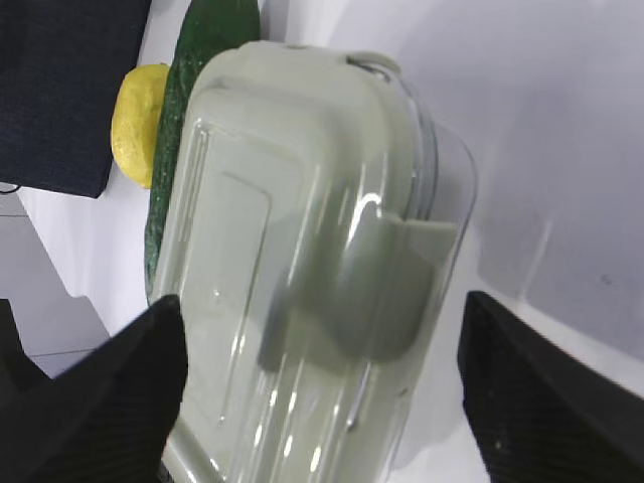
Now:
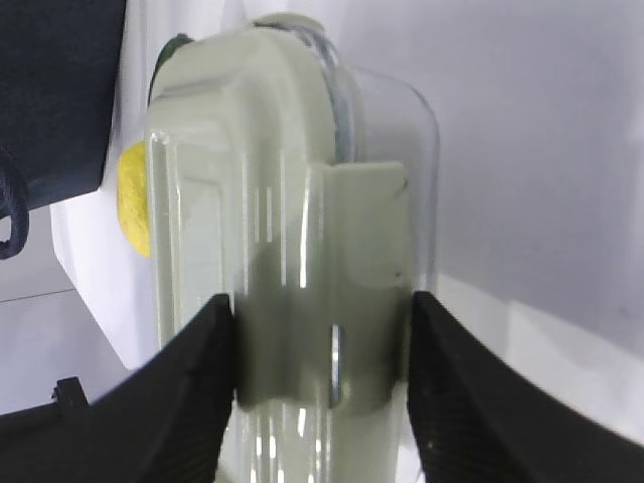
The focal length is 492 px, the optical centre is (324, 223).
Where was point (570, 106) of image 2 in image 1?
[592, 94]
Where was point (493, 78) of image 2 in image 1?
[527, 60]
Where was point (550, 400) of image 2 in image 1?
on the gripper
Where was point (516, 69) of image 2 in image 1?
[551, 55]
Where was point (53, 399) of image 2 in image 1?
out of view
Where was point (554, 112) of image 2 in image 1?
[577, 97]
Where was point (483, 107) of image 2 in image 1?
[512, 84]
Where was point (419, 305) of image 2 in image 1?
on the gripper
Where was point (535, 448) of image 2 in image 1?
on the gripper
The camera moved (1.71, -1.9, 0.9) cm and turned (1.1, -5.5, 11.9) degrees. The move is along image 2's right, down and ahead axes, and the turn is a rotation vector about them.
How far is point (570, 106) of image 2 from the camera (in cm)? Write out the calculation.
Match in image 1: (592, 94)
Lens distortion: small
Without the rotation = (592, 94) rotated by (-1.1, 5.5, -11.9) degrees = (621, 37)
Disparity in y = 37 - 106 = -69 px
Pixels from centre = 37 - 223 = -186 px
Depth = (focal length * move down - pixels from centre * move ahead) / disparity = (492 * (-1.9) - (-186) * 0.9) / (-69) = (-934.8 - (-167.4)) / (-69) = -767.4 / (-69) = 11.1 cm
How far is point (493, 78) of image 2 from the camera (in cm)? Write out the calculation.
Match in image 1: (527, 60)
Lens distortion: small
Without the rotation = (527, 60) rotated by (-1.1, 5.5, -11.9) degrees = (543, 19)
Disparity in y = 19 - 78 = -59 px
Pixels from centre = 19 - 223 = -204 px
Depth = (focal length * move down - pixels from centre * move ahead) / disparity = (492 * (-1.9) - (-204) * 0.9) / (-59) = (-934.8 - (-183.6)) / (-59) = -751.2 / (-59) = 12.7 cm
